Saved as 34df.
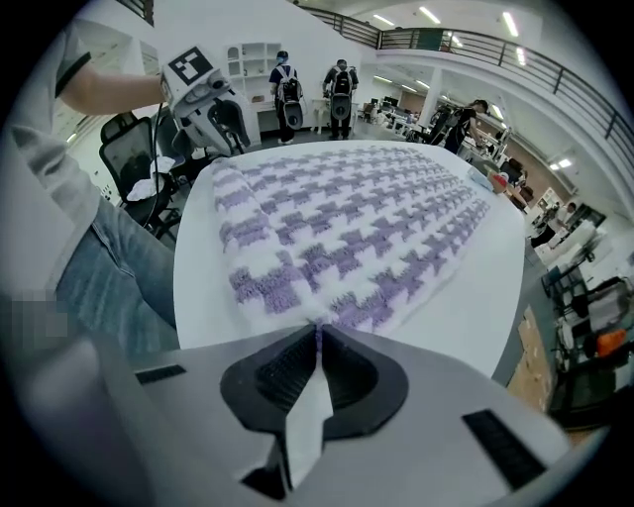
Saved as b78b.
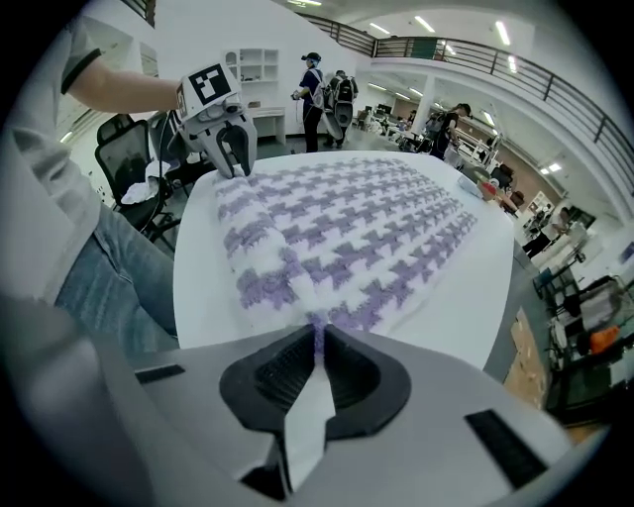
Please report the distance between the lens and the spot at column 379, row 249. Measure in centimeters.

17.7 centimetres.

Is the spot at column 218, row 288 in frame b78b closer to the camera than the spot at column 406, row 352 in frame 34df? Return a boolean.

False

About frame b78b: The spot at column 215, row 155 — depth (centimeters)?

20.4 centimetres.

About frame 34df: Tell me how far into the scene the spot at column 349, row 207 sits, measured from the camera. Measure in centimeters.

19.3 centimetres.

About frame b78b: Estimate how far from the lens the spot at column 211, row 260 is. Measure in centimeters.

15.3 centimetres.

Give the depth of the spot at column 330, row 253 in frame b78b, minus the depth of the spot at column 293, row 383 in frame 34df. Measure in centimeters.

8.9 centimetres.

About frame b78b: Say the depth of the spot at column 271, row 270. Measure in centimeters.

13.3 centimetres.

